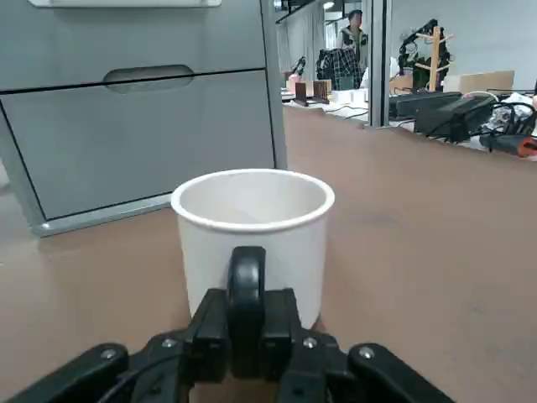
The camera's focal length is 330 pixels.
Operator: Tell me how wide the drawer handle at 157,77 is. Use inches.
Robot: Best guess: 1.0 in.
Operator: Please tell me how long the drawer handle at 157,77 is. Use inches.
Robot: 4.1 in, roughly.
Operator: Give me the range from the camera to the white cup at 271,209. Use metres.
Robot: The depth is 0.237 m.
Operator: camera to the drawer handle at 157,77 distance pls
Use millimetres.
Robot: Its depth is about 398 mm.
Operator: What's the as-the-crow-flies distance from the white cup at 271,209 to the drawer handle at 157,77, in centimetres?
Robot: Just about 26.7 cm.
